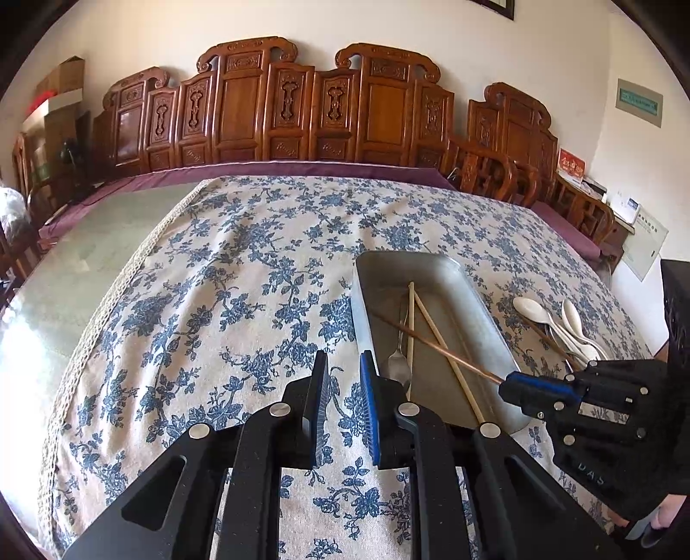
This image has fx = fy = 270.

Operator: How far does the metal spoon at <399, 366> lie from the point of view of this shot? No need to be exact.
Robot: ~226 mm
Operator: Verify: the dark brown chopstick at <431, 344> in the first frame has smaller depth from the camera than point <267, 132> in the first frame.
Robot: yes
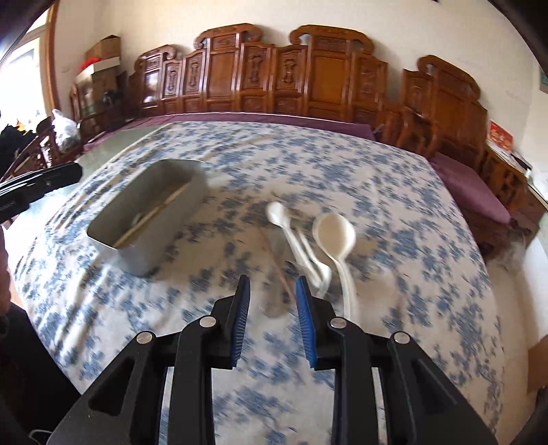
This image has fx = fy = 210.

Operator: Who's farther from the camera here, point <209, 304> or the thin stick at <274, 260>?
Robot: the thin stick at <274, 260>
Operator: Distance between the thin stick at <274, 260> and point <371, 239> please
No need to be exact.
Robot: ~146 mm
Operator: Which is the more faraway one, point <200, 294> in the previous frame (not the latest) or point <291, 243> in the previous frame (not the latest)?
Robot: point <291, 243> in the previous frame (not the latest)
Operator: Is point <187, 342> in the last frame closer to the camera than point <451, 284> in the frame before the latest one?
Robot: yes
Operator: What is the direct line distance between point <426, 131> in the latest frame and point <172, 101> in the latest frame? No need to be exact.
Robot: ~1676 mm
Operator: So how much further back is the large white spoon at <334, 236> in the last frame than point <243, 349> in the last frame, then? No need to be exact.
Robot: ~89 mm
